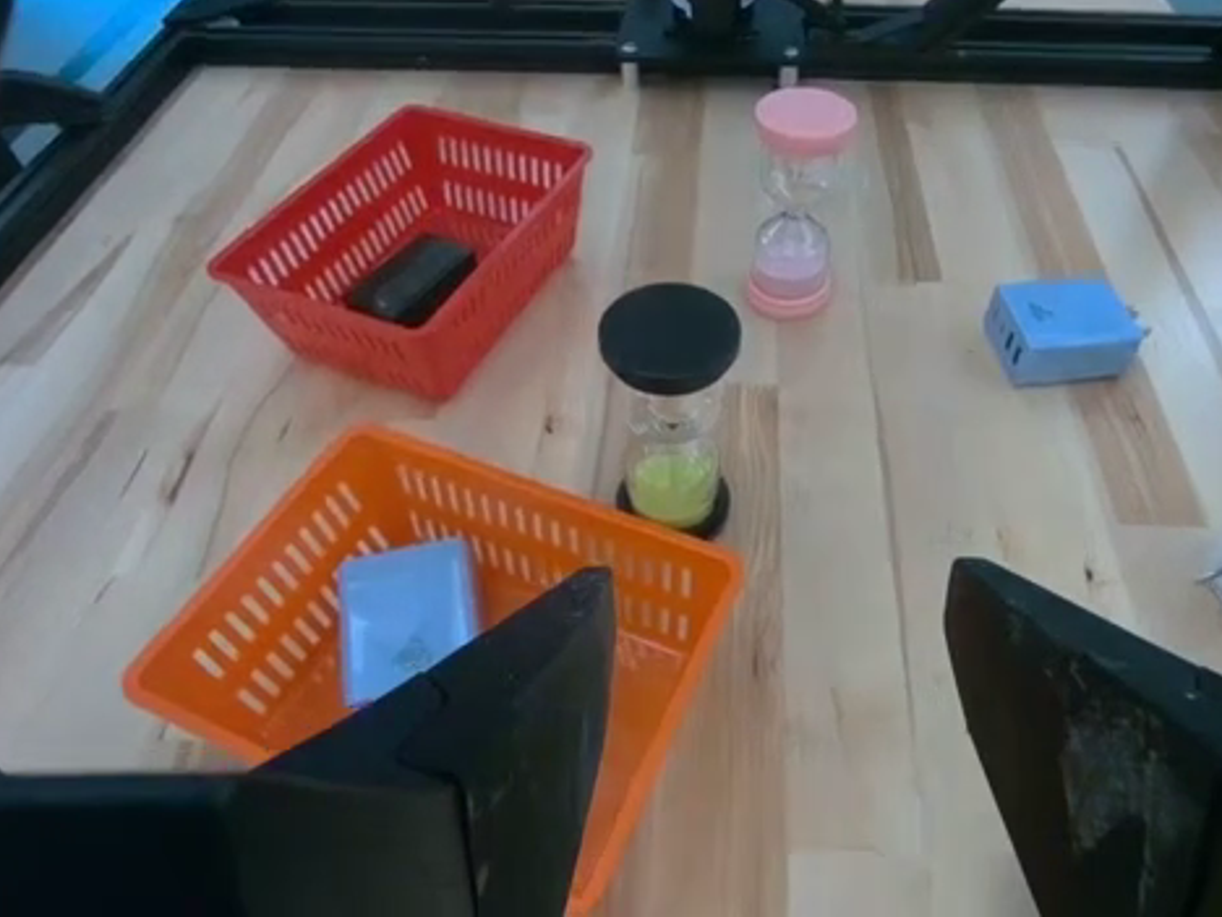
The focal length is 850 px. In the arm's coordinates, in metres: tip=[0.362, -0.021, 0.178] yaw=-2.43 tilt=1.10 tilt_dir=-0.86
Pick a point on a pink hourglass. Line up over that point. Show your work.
Pink hourglass: at (802, 199)
Spot straight below the gripper: below the picture
Offset right in the picture ~ 0.030 m
Offset up in the picture ~ 0.289 m
Picture right, in the arm's axes = (cos(yaw), sin(yaw)) = (cos(-2.43), sin(-2.43)) = (-0.757, -0.653)
Picture up, in the arm's axes = (-sin(yaw), cos(yaw)) = (0.653, -0.757)
Move = offset right * picture right + offset up * picture up = 0.030 * (-0.757, -0.653) + 0.289 * (0.653, -0.757) = (0.166, -0.238) m
New position = tip + move = (0.362, -0.021) + (0.166, -0.238) = (0.528, -0.259) m
Distance to move = sqrt(0.166**2 + (-0.238)**2) = 0.290 m
Lined up already (within 0.02 m)? 0.290 >= 0.02, so no
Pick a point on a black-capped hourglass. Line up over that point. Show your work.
Black-capped hourglass: at (667, 406)
Spot straight below the gripper: below the picture
Offset right in the picture ~ -0.027 m
Offset up in the picture ~ 0.148 m
Picture right, in the arm's axes = (cos(yaw), sin(yaw)) = (cos(-2.43), sin(-2.43)) = (-0.757, -0.653)
Picture up, in the arm's axes = (-sin(yaw), cos(yaw)) = (0.653, -0.757)
Move = offset right * picture right + offset up * picture up = -0.027 * (-0.757, -0.653) + 0.148 * (0.653, -0.757) = (0.117, -0.094) m
New position = tip + move = (0.362, -0.021) + (0.117, -0.094) = (0.479, -0.115) m
Distance to move = sqrt(0.117**2 + (-0.094)**2) = 0.150 m
Lined up already (within 0.02 m)? 0.150 >= 0.02, so no
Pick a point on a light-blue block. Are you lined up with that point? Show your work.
Light-blue block: at (408, 612)
Spot straight below the gripper: below the picture
Offset right in the picture ~ -0.114 m
Offset up in the picture ~ 0.096 m
Picture right, in the arm's axes = (cos(yaw), sin(yaw)) = (cos(-2.43), sin(-2.43)) = (-0.757, -0.653)
Picture up, in the arm's axes = (-sin(yaw), cos(yaw)) = (0.653, -0.757)
Move = offset right * picture right + offset up * picture up = -0.114 * (-0.757, -0.653) + 0.096 * (0.653, -0.757) = (0.149, 0.002) m
New position = tip + move = (0.362, -0.021) + (0.149, 0.002) = (0.511, -0.019) m
Distance to move = sqrt(0.149**2 + 0.002**2) = 0.149 m
Lined up (within 0.02 m)? 0.149 >= 0.02, so no
